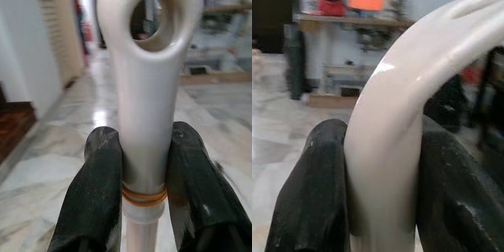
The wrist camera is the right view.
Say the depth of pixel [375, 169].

2.6 in.

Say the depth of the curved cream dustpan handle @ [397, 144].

2.5 in.

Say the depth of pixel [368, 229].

2.8 in.

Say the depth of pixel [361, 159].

2.6 in.

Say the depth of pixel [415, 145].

2.6 in.

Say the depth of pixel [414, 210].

2.9 in.

